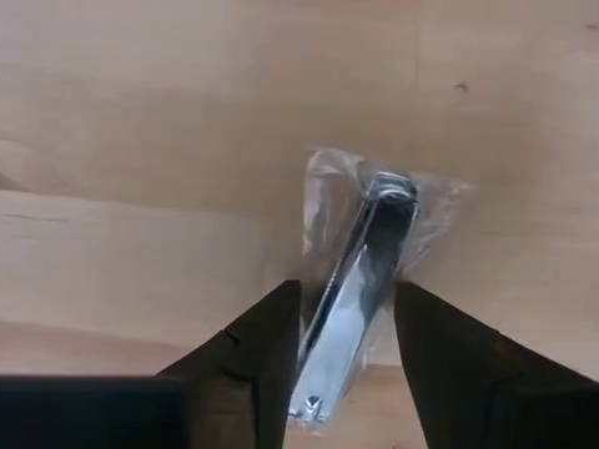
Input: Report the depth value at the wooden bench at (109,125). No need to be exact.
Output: 91 millimeters.
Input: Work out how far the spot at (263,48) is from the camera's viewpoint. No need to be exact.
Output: 82 millimeters.
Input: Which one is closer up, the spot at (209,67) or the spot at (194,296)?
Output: The spot at (209,67).
